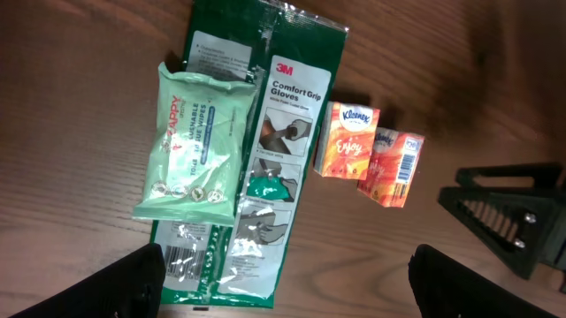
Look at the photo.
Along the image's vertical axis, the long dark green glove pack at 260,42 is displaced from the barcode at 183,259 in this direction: up.
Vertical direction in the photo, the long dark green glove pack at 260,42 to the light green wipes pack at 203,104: down.
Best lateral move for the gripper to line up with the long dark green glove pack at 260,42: left.
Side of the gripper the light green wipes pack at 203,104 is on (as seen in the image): left
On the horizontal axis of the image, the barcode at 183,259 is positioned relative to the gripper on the left.
